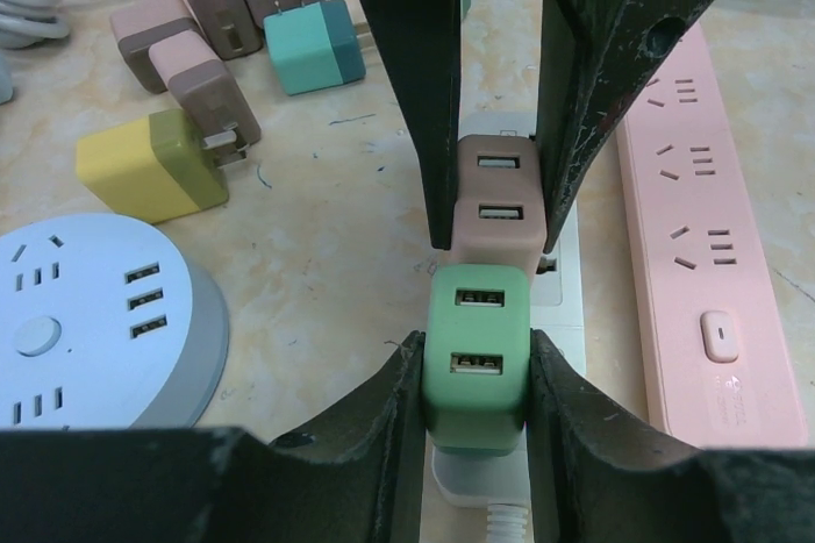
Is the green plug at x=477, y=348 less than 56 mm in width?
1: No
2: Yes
2
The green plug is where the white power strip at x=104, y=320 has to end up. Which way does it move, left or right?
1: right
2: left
1
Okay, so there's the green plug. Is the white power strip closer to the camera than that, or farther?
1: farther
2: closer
1
